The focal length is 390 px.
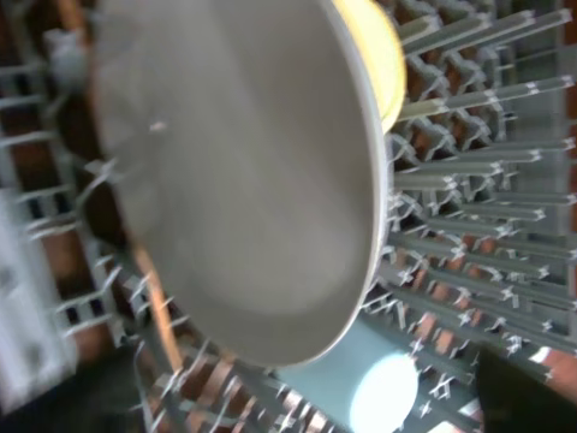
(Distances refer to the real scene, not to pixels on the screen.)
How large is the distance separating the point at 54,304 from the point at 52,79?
0.131 metres

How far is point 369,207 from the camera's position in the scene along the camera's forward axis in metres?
0.120

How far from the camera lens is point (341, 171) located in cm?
12.4

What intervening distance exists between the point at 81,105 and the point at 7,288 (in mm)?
110

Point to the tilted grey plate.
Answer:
(247, 181)

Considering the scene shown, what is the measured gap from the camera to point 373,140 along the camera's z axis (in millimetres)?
114

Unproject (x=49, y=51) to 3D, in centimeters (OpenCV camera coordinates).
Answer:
(-13.4, -9.3, 22.3)

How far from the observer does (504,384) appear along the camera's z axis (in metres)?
0.071

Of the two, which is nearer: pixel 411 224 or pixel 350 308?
pixel 350 308

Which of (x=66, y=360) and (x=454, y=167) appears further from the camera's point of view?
(x=454, y=167)

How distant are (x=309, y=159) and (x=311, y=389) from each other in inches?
7.29

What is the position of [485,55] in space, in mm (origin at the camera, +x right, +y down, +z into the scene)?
(196, -160, 378)

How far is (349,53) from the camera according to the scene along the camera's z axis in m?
0.111

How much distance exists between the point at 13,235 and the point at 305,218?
0.146 m

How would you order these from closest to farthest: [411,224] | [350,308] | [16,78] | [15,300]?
[350,308]
[15,300]
[16,78]
[411,224]

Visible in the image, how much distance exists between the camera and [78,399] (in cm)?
6.6

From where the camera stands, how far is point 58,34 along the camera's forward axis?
8.78 inches

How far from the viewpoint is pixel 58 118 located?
229mm
